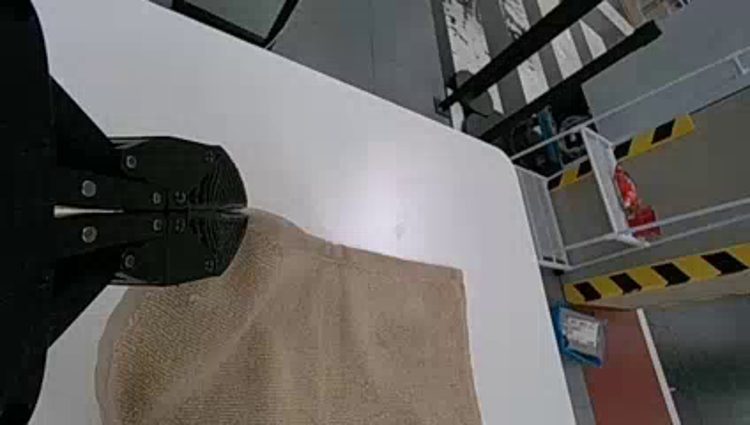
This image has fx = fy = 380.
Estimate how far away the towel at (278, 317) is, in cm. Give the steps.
Real size ≈ 30.1 cm
Edge pixels: (110, 317), (466, 317)
Apparent size = 466 − 110 = 356 px
Distance from the camera = focal length × real size ÷ apparent size = 380 × 30.1 ÷ 356 = 32.1 cm
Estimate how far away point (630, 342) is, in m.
2.283
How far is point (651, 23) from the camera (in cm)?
147.4
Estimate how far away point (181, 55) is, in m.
0.318
